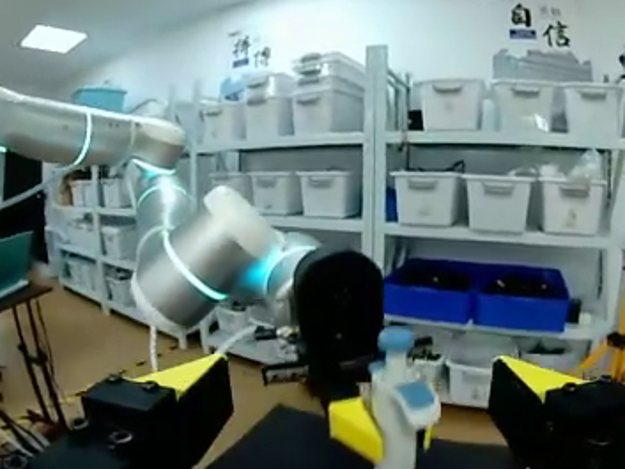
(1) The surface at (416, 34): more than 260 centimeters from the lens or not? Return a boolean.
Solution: false
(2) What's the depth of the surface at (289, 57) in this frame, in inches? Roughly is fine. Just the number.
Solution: 95
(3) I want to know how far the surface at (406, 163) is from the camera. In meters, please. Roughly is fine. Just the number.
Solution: 1.95
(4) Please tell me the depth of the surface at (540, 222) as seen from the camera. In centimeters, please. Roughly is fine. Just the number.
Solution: 137
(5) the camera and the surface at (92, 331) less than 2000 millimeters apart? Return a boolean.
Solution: false
